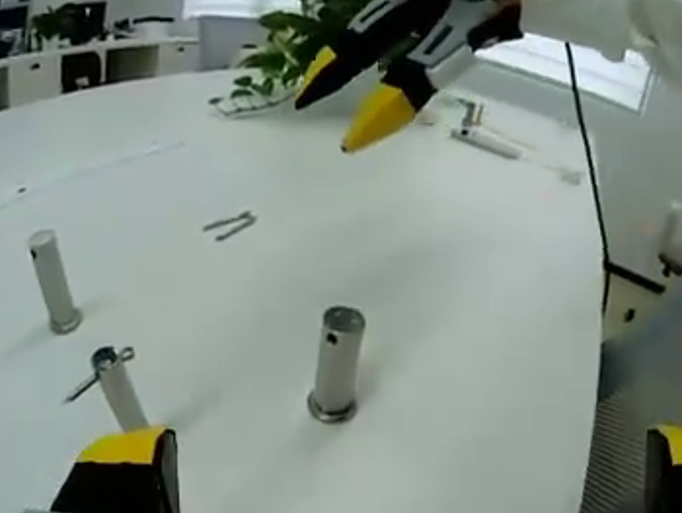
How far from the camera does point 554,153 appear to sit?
93.4 cm

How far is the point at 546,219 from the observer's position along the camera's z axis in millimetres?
510

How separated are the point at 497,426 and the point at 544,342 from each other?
0.102 m

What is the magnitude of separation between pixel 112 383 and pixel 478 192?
1.708 ft

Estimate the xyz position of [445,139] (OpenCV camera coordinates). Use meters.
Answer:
(0.209, -0.241, 0.802)

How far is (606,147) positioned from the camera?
1864 millimetres

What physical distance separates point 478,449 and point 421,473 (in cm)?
3.7

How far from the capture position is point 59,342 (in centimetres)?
22.0

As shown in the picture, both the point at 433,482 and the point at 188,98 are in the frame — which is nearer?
the point at 433,482

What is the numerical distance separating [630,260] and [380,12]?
2.381m

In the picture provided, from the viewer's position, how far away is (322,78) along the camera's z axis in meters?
0.260

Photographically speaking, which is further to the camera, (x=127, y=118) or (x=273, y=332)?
(x=127, y=118)

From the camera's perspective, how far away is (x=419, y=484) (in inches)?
7.09

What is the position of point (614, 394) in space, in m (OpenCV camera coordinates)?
(0.203, 0.107, 0.250)

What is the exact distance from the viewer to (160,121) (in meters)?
0.648

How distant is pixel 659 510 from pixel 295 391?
195 millimetres

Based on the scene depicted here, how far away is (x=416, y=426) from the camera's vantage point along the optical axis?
8.35 inches

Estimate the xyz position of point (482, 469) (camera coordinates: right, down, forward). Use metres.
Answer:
(0.071, 0.114, 0.189)

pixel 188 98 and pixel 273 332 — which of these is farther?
pixel 188 98

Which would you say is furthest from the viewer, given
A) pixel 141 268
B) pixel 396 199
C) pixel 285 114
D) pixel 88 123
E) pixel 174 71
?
pixel 174 71

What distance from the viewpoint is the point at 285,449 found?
0.191 metres

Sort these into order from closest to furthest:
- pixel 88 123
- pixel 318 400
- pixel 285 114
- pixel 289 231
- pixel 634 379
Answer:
1. pixel 318 400
2. pixel 634 379
3. pixel 289 231
4. pixel 88 123
5. pixel 285 114

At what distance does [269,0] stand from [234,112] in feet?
9.323
